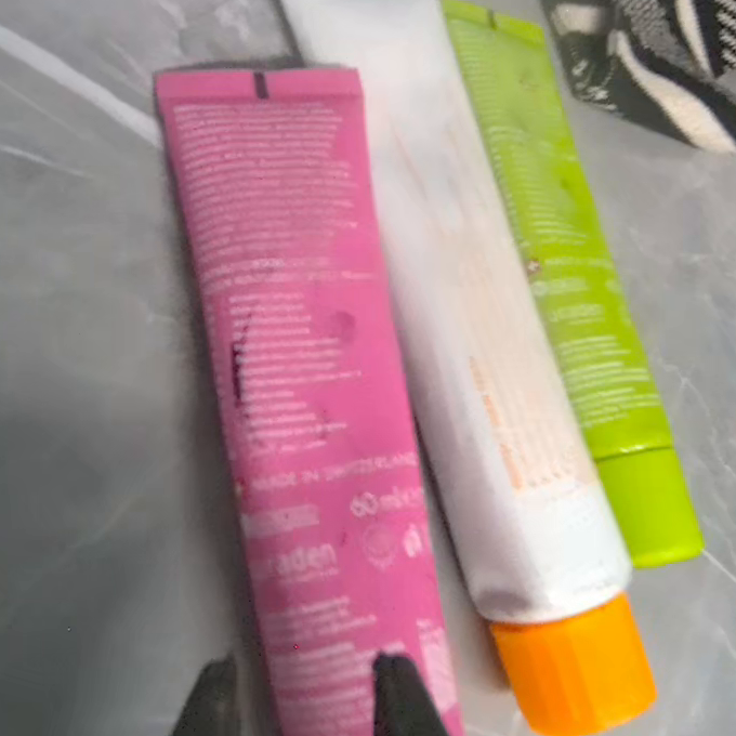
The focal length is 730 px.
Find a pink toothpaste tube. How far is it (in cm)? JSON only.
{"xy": [263, 131], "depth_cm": 14.7}
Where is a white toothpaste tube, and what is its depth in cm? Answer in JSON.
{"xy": [523, 497], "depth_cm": 14.5}
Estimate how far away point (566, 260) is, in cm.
18.4
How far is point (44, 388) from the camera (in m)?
0.12
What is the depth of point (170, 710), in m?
0.12
